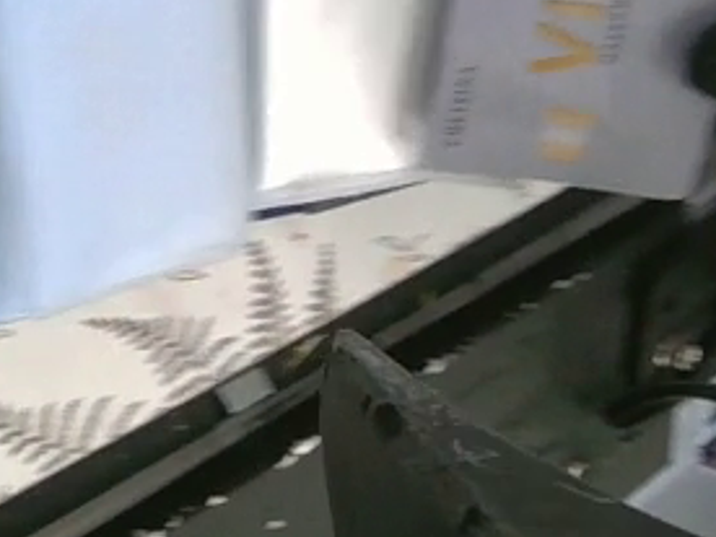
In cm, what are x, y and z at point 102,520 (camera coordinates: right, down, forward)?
(-6.1, 6.0, 26.1)

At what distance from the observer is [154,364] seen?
25.0 cm

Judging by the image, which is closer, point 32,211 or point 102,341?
point 32,211

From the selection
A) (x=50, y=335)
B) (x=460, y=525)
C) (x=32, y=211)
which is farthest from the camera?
(x=50, y=335)

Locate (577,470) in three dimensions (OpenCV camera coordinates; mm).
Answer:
(72, 69, 409)

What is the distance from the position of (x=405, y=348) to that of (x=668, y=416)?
0.16 metres

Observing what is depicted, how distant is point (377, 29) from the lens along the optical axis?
0.762 ft

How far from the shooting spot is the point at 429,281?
1.038 feet

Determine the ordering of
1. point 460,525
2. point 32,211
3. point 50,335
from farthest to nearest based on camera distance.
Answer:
1. point 50,335
2. point 32,211
3. point 460,525

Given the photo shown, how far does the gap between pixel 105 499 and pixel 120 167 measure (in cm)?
9.5

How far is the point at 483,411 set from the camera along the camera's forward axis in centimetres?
35.7

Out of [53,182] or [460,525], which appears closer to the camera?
[460,525]

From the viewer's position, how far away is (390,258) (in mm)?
298

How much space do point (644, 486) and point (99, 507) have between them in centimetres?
26.3

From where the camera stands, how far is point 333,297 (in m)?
0.29

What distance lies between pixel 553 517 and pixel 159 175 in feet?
0.45

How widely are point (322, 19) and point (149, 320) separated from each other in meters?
0.07

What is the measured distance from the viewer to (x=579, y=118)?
0.23m

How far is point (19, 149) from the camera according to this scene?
185 millimetres

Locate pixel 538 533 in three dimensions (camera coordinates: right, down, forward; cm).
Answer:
(1.2, 1.9, 8.4)

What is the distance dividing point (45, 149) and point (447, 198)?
0.14m

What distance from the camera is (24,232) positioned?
19.2 centimetres
